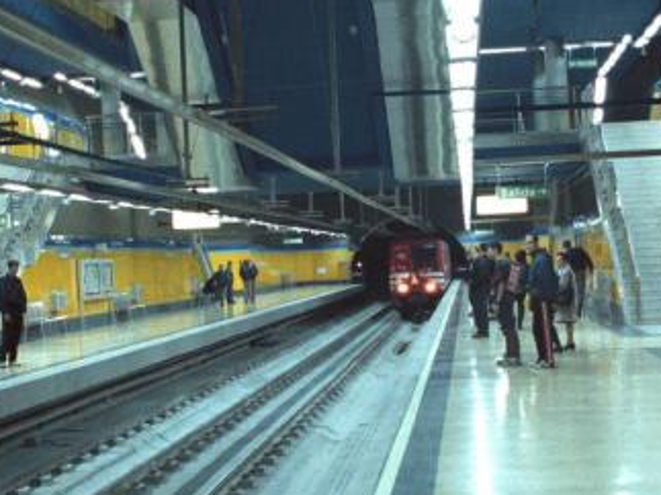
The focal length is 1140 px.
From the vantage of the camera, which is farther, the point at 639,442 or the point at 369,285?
the point at 369,285

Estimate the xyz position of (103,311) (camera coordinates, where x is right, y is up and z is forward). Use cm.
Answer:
(-562, -159, 2780)

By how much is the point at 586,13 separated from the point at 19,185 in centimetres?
1325

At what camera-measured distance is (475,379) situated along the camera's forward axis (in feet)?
44.2

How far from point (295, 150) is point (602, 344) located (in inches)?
519

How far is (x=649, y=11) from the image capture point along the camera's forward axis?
2271cm

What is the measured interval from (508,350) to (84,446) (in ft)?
18.7

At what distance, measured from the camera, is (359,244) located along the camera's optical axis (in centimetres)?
5622

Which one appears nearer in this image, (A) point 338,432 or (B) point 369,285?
(A) point 338,432

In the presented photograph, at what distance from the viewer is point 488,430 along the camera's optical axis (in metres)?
9.50

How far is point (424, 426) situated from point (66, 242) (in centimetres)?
1801

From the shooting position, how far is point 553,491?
7048 mm

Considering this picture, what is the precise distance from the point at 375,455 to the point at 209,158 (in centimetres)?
1542

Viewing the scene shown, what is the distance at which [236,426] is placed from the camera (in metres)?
13.2

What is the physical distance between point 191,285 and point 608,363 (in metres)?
26.7

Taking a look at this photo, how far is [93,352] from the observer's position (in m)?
17.4

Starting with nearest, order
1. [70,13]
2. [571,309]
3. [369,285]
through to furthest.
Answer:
[571,309] → [70,13] → [369,285]

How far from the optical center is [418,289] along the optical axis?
3217 cm

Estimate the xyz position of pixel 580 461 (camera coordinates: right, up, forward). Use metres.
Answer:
(1.67, -1.46, 8.05)

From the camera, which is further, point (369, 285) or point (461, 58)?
point (369, 285)

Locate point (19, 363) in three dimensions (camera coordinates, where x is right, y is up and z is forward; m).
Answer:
(-4.44, -1.65, 15.88)

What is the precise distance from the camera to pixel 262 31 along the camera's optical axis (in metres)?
21.6

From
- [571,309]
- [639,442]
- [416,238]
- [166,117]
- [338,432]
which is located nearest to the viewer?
[639,442]
